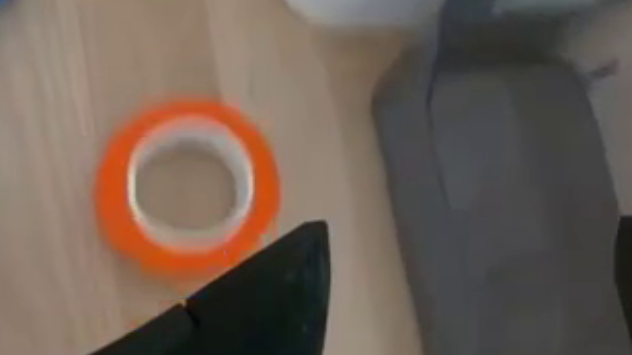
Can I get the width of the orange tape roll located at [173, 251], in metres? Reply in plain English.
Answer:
The real width of the orange tape roll located at [173, 251] is roughly 0.06 m.
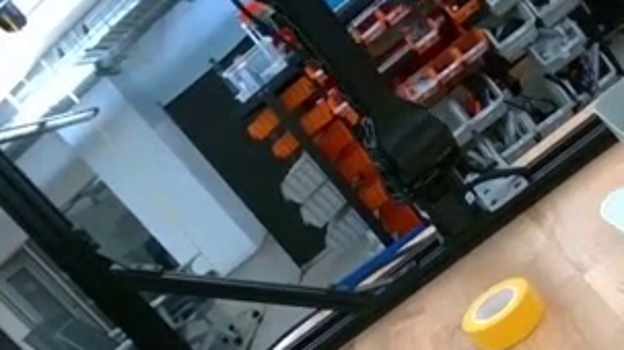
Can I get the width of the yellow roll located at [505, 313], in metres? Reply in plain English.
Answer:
The real width of the yellow roll located at [505, 313] is roughly 0.06 m.
